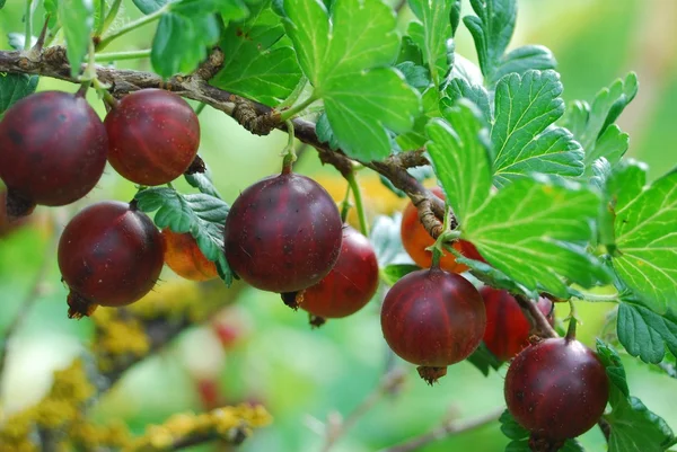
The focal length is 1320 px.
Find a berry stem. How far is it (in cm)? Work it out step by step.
Pixel: (358, 202)
Endpoints: (350, 171), (367, 236)
Apparent size = sqrt((367 - 350)^2 + (236 - 171)^2) = 67 px
Physical size: about 1.2 cm
Depth = focal length * physical size / apparent size = 1320 * 1.2 / 67 = 23.6 cm
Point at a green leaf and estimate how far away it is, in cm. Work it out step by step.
Pixel: (539, 233)
Endpoints: (476, 212), (608, 274)
Apparent size = sqrt((608 - 476)^2 + (274 - 212)^2) = 146 px
Physical size: about 2.0 cm
Depth = focal length * physical size / apparent size = 1320 * 2.0 / 146 = 18.1 cm
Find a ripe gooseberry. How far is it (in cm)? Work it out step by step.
Pixel: (283, 233)
Endpoints: (244, 280), (322, 187)
Apparent size = sqrt((322 - 244)^2 + (280 - 187)^2) = 121 px
Physical size: about 1.8 cm
Depth = focal length * physical size / apparent size = 1320 * 1.8 / 121 = 19.6 cm
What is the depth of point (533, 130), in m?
0.205
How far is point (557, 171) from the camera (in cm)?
20.5
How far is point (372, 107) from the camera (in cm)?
18.8
